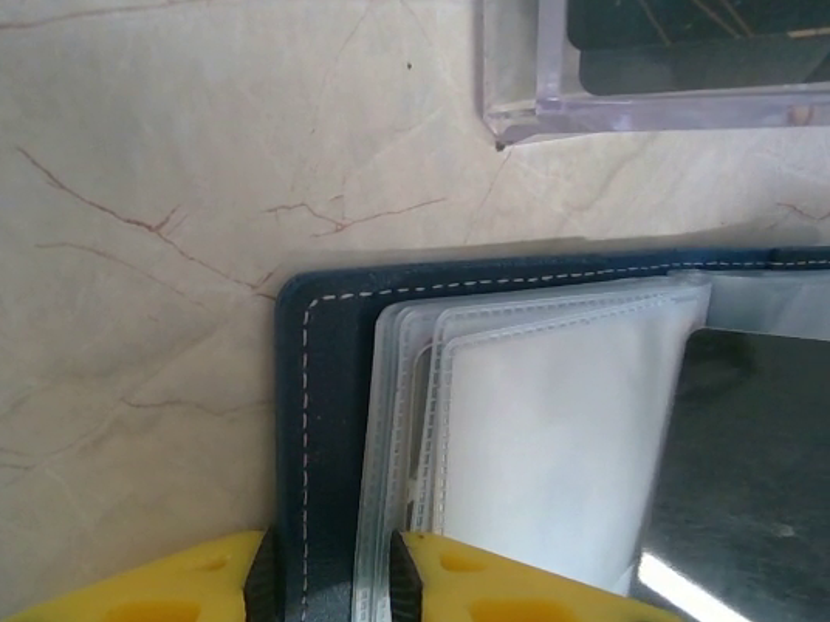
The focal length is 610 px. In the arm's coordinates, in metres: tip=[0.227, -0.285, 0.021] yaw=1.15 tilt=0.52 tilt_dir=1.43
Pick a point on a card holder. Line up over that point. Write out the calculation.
Card holder: at (312, 424)
Where the gripper would land: (333, 562)
Offset right in the image ~ -0.003 m
Offset up in the image ~ 0.025 m
Image right, in the arm's axes = (cos(yaw), sin(yaw)) = (cos(1.15), sin(1.15)) = (0.408, 0.913)
Image up, in the arm's axes = (-sin(yaw), cos(yaw)) = (-0.913, 0.408)
Move = offset right * image right + offset up * image up = -0.003 * (0.408, 0.913) + 0.025 * (-0.913, 0.408) = (-0.024, 0.007) m
Goal = tip + move = (0.227, -0.285) + (-0.024, 0.007) = (0.203, -0.278) m
Length of the move = sqrt((-0.024)**2 + 0.007**2) = 0.025 m
Lined up to begin with (within 0.02 m)? 0.025 >= 0.02, so no
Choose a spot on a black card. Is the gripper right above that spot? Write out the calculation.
Black card: at (748, 486)
Where the gripper would land: (333, 562)
Offset right in the image ~ 0.069 m
Offset up in the image ~ 0.005 m
Image right, in the arm's axes = (cos(yaw), sin(yaw)) = (cos(1.15), sin(1.15)) = (0.408, 0.913)
Image up, in the arm's axes = (-sin(yaw), cos(yaw)) = (-0.913, 0.408)
Move = offset right * image right + offset up * image up = 0.069 * (0.408, 0.913) + 0.005 * (-0.913, 0.408) = (0.024, 0.065) m
Goal = tip + move = (0.227, -0.285) + (0.024, 0.065) = (0.251, -0.220) m
Length of the move = sqrt(0.024**2 + 0.065**2) = 0.069 m
Lined up (within 0.02 m)? 0.069 >= 0.02, so no
